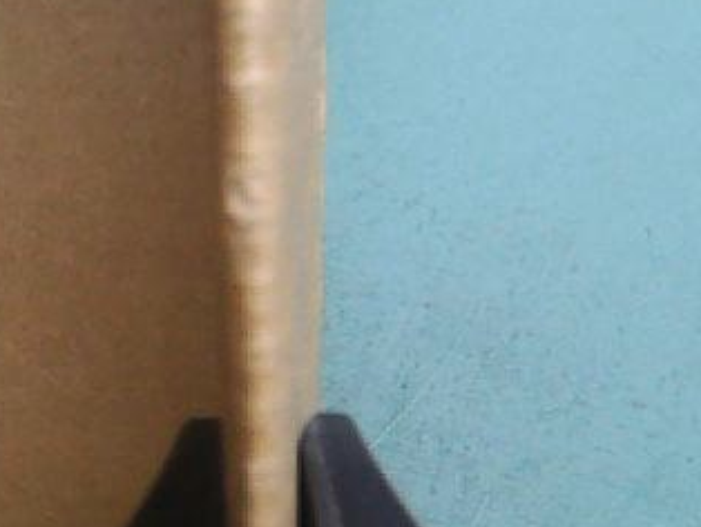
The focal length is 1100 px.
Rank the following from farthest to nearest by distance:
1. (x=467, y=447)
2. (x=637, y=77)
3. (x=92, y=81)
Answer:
(x=637, y=77) > (x=467, y=447) > (x=92, y=81)

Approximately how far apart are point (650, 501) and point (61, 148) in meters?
0.318

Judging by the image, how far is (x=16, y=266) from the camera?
0.162 metres

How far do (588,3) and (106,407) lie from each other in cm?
36.6

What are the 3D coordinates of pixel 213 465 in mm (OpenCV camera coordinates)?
(-13, 19, 105)

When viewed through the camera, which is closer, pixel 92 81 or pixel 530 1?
pixel 92 81

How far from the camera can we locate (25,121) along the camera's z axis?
0.511ft

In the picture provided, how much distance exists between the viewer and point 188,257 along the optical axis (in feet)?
0.528

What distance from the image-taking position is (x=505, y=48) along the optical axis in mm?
469

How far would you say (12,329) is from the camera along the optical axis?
6.50 inches

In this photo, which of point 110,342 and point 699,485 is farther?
point 699,485

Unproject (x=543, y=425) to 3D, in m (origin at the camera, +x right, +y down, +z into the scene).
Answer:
(0.071, 0.060, 0.423)

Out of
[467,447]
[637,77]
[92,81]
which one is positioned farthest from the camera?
[637,77]

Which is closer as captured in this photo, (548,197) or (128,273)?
(128,273)

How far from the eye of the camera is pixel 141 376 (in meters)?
0.166

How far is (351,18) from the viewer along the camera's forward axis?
467mm

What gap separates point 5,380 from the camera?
0.167 m

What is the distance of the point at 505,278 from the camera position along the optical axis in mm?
439

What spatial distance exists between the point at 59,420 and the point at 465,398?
0.270 metres

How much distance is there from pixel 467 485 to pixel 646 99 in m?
0.178

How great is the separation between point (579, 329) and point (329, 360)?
0.097 m

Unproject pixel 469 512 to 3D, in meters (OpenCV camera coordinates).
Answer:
(0.042, 0.090, 0.410)

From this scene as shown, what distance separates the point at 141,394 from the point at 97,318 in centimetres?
1.4
